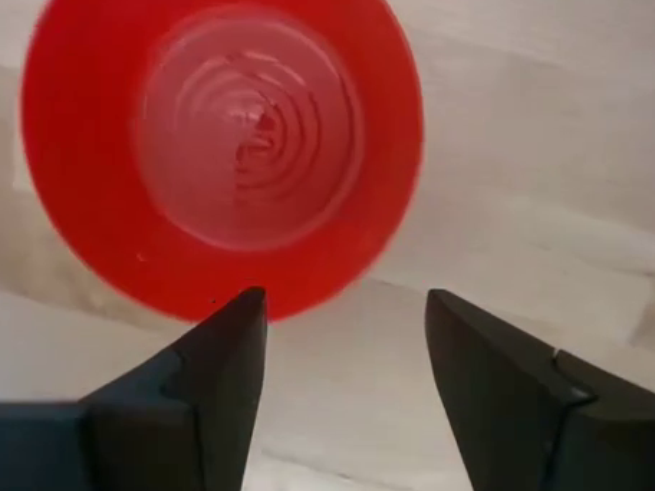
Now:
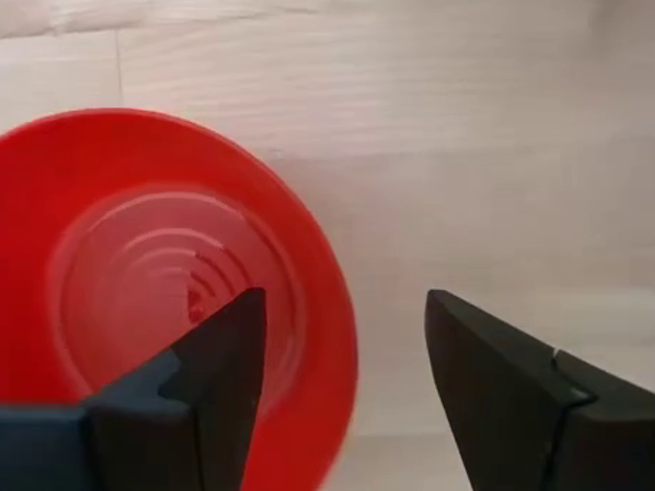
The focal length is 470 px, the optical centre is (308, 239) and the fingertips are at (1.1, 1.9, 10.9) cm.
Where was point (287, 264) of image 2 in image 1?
[357, 121]
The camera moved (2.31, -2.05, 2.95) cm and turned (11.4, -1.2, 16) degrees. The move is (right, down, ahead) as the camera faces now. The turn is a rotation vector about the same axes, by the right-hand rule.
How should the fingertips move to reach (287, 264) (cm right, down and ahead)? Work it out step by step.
Match in image 1: (357, 121)
Lens distortion: small
With the camera's turn undone = (357, 121) rotated by (-11.4, 1.2, -16) degrees = (344, 206)
Shift in y = 206 − 264 = -58 px
Pixels from centre = 206 − 239 = -33 px
Depth = (focal length × move down − pixels from centre × move ahead) / shift = (470 × (-2.05) − (-33) × 2.95) / (-58) = (-963.5 − (-97.35)) / (-58) = -866.15 / (-58) = 14.9 cm
Right of the camera = (x − centre x) × depth / focal length = (287 − 308) × 14.9 / 470 = -0.7 cm
Down from the camera = (y − centre y) × depth / focal length = (264 − 239) × 14.9 / 470 = 0.8 cm
From the fingertips = (right, down, depth) − fingertips = (-0.7, 0.8, 14.9) − (1.1, 1.9, 10.9) = (-1.8, -1.1, 4.0) cm
Would closing now pinch that exact spot? no
